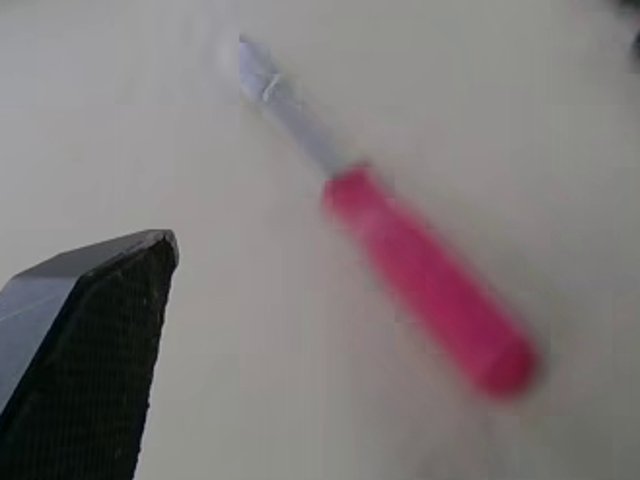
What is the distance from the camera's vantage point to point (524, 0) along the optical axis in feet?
0.87

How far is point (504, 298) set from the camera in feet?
0.67

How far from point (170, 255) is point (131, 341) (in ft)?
0.06

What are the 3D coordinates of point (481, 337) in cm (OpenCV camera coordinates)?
(4.0, 2.4, 18.8)

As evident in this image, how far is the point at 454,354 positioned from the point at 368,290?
32 millimetres

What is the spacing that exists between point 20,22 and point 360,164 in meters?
0.18

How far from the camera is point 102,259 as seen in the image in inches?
3.32

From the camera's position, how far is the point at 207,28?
29.1 cm

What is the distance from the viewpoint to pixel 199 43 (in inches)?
11.27

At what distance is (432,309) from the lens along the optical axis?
7.75 inches

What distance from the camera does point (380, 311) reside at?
0.682 ft

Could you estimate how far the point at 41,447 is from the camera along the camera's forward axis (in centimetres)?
6.5

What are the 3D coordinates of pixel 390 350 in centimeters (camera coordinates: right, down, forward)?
(1.8, 2.9, 20.1)

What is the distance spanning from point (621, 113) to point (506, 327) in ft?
0.29

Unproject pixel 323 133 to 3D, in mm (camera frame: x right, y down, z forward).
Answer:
(1, -35, 246)

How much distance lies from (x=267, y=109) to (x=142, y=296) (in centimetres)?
17.4

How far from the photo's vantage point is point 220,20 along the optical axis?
0.29 metres
